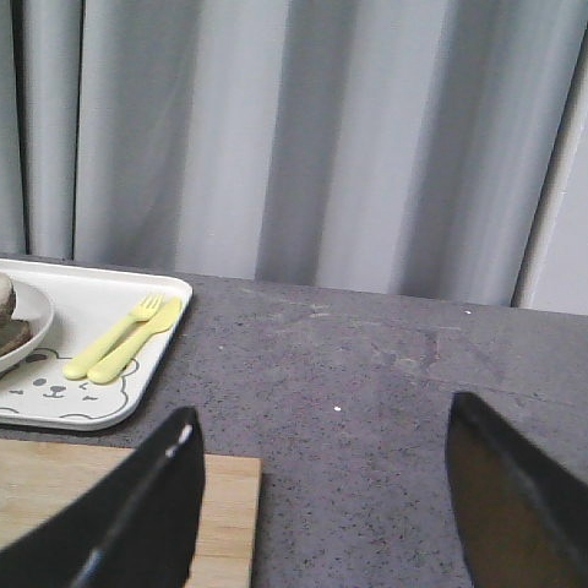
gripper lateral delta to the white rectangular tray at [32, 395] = left 9.1in
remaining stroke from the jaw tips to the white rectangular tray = 12.6in
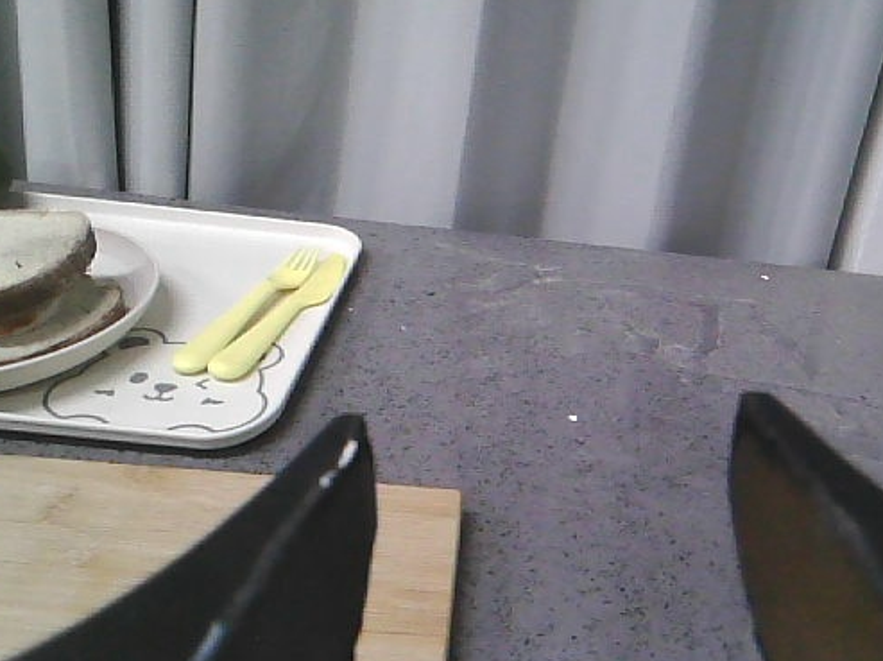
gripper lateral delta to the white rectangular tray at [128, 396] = left 9.1in
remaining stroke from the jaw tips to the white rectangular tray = 12.6in
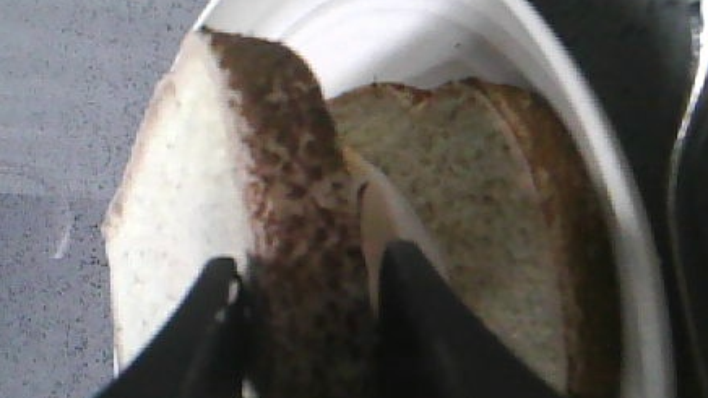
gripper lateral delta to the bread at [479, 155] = right 1.2in
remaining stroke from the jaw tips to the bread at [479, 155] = 1.8in
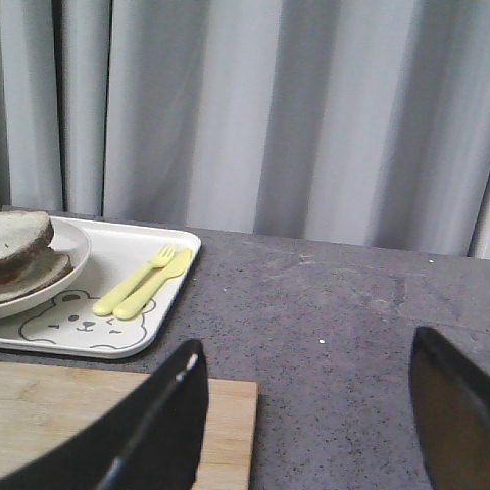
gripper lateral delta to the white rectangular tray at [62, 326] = left 9.3in
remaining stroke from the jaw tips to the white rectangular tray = 12.7in
